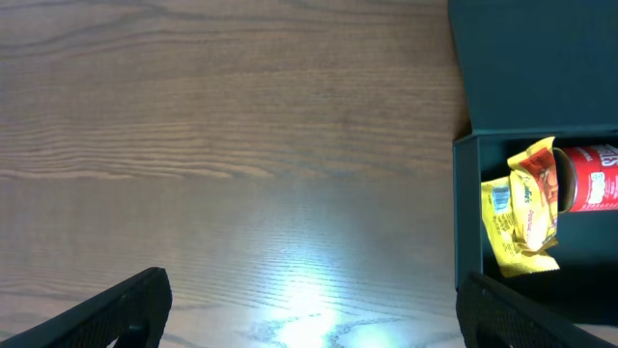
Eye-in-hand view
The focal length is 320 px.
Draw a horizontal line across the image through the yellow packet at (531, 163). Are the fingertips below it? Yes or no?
yes
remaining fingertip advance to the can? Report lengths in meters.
0.196
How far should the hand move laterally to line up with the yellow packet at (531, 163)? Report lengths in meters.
right: 0.220
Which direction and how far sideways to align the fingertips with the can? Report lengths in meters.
right: 0.259
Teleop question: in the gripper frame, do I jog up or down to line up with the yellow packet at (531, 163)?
down
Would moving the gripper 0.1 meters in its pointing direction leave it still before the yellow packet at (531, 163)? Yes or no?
yes
